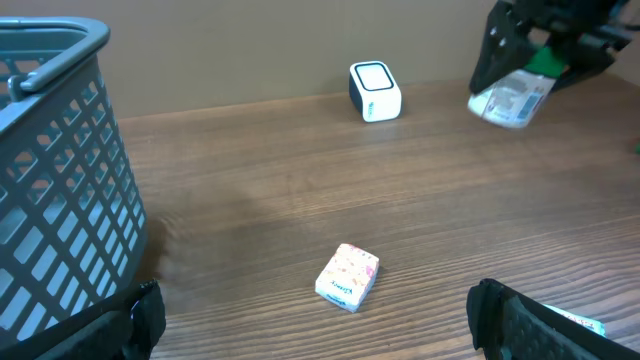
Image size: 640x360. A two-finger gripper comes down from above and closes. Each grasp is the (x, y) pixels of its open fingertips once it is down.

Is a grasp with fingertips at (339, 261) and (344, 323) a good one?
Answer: No

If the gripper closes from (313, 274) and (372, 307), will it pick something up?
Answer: Yes

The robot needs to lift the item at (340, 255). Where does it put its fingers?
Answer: [[321, 266], [377, 294]]

